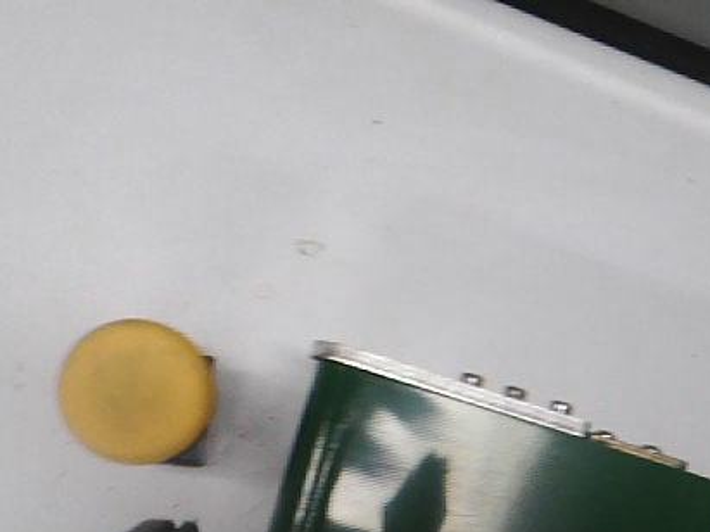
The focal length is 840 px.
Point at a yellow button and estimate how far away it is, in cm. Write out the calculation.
Pixel: (135, 379)
Opposite edges: (137, 320), (137, 462)
Size in the image = 462 - 320 = 142 px
Physical size ≈ 3.7 cm
Distance = focal length * physical size / size in the image = 840 * 3.7 / 142 = 21.9 cm
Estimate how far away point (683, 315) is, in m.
0.330
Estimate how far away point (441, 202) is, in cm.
31.5
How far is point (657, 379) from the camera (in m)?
0.324
